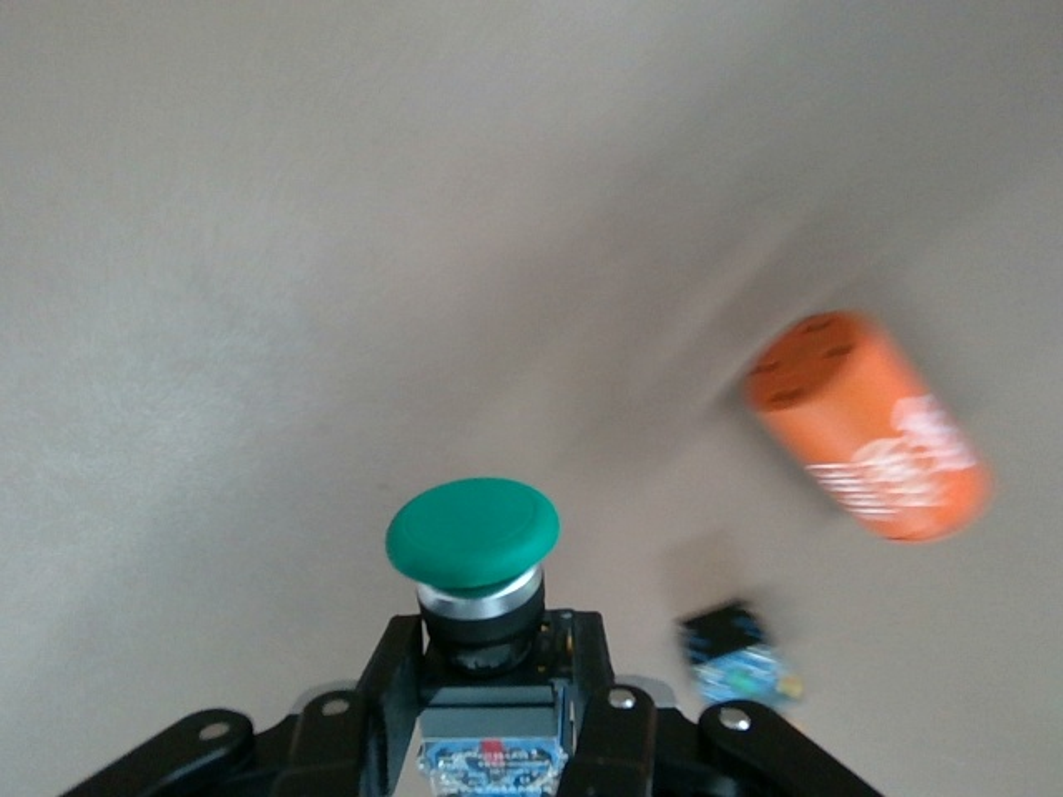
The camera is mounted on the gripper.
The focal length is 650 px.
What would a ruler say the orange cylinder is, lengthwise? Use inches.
It's about 3.6 inches long.
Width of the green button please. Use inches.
It measures about 1.4 inches.
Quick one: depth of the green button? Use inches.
Looks like 5.2 inches.
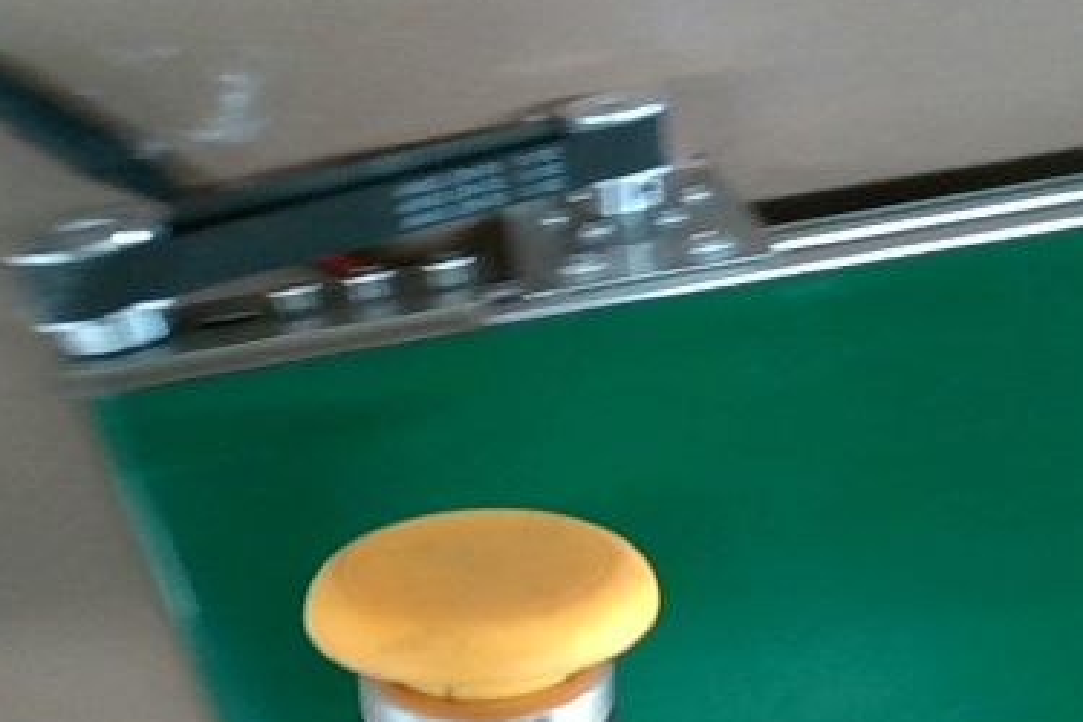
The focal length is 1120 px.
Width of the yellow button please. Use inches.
It measures about 1.6 inches.
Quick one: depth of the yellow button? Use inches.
Looks like 5.0 inches.
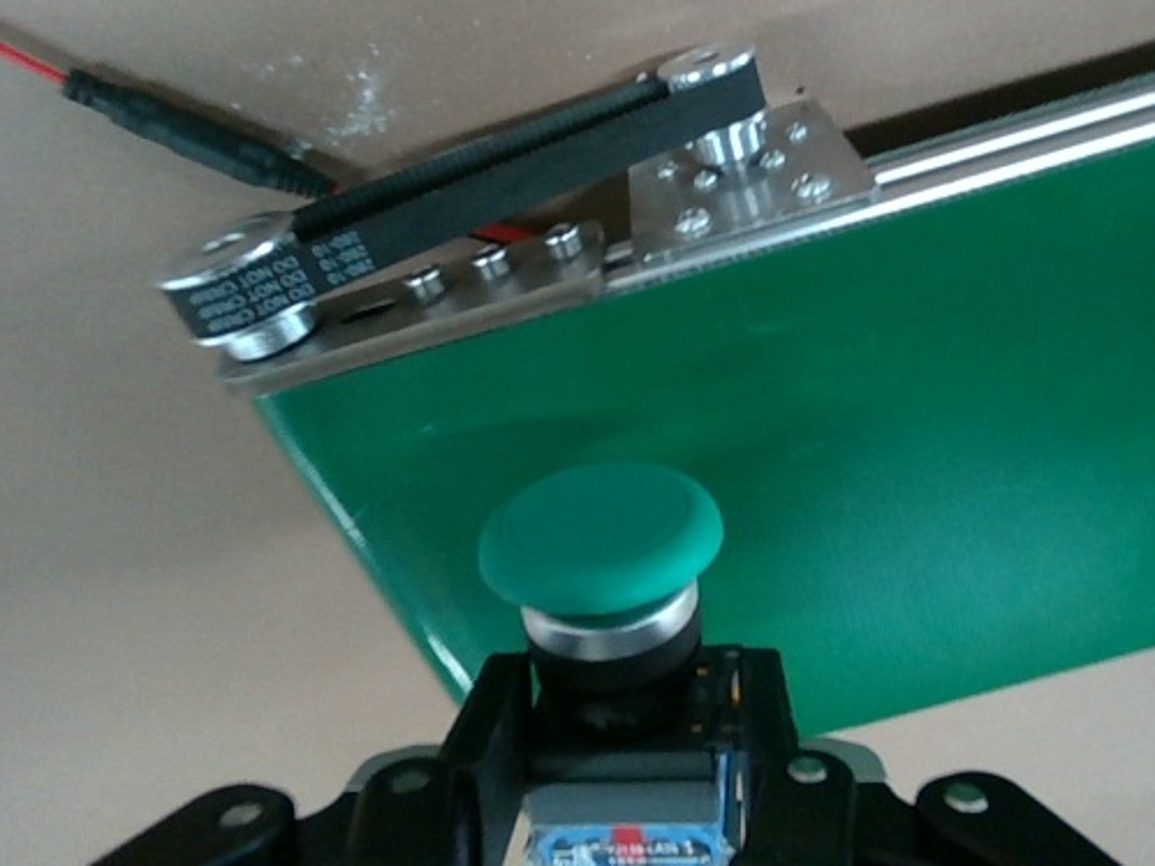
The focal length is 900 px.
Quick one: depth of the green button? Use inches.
Looks like 5.4 inches.
